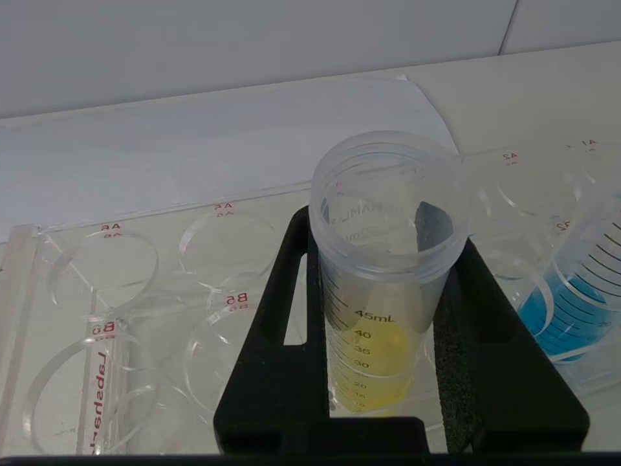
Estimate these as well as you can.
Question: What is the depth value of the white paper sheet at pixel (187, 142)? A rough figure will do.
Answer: 27cm.

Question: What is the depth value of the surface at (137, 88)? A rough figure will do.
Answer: 30cm.

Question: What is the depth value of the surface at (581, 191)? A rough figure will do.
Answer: 24cm.

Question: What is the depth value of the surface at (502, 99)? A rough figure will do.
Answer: 29cm.

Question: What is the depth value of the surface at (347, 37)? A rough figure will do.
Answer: 30cm.

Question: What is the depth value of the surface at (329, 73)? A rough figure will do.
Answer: 32cm.

